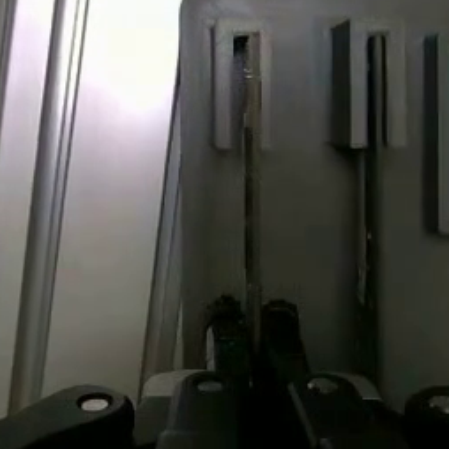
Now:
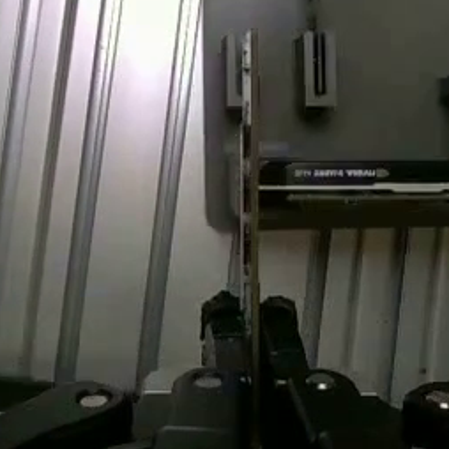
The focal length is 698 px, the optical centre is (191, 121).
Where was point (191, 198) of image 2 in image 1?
out of view
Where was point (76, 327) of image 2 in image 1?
out of view
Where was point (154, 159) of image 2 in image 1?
out of view
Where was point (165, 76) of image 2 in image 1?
hidden
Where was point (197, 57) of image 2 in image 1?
hidden
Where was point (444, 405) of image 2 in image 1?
on the gripper
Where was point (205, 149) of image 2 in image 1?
out of view
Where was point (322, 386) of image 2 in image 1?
on the gripper
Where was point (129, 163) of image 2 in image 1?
out of view
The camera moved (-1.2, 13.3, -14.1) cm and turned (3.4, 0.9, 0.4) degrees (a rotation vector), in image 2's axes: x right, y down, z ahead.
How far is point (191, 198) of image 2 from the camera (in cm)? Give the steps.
Match in image 1: out of view, so can't triangulate
Depth ≈ 34.5 cm
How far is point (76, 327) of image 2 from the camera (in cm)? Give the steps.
Match in image 1: out of view, so can't triangulate
Depth ≈ 33.7 cm
